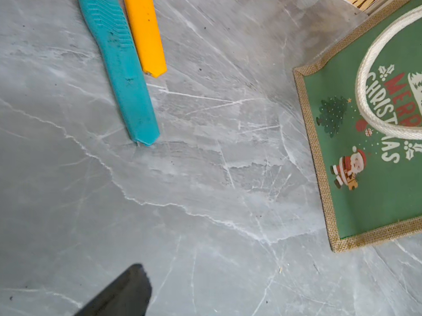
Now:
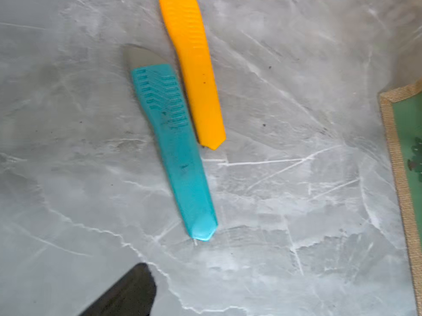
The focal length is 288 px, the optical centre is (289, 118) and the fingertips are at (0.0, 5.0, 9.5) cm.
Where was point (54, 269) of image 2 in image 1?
out of view
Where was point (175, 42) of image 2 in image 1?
out of view
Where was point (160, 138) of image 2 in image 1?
[106, 54]
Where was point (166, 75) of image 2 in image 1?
[113, 4]
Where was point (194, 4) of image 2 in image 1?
out of view
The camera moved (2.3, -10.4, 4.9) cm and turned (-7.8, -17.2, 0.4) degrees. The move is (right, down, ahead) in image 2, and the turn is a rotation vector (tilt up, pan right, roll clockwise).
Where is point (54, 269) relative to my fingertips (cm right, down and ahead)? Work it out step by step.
Same point in image 1: out of view, so can't triangulate
Depth by eye: about 18.8 cm
Right of the camera: about -15.3 cm
Down from the camera: about 9.2 cm
From the fingertips = (right, down, depth) - fingertips = (-15.3, 9.2, 18.8) - (0.0, 5.0, 9.5) = (-15.3, 4.2, 9.3) cm
Between the fingers? no
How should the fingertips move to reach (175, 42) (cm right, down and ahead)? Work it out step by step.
Same point in image 1: out of view, so can't triangulate
Depth by eye: about 26.0 cm
Right of the camera: about -10.3 cm
Down from the camera: about -6.5 cm
From the fingertips = (right, down, depth) - fingertips = (-10.3, -6.5, 26.0) - (0.0, 5.0, 9.5) = (-10.3, -11.5, 16.5) cm
Between the fingers? no
